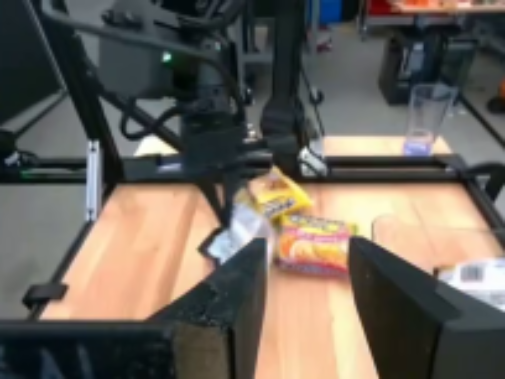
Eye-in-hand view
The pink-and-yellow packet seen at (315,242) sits 0.53 m from the camera.
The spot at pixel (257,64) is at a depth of 3.28 m.
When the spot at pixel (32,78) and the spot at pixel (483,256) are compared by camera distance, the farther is the spot at pixel (32,78).
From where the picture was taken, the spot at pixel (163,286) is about 0.52 m away.
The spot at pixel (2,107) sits 2.52 m from the camera.
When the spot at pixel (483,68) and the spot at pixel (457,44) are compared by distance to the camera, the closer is the spot at pixel (457,44).
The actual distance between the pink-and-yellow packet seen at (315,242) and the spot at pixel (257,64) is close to 3.04 m.
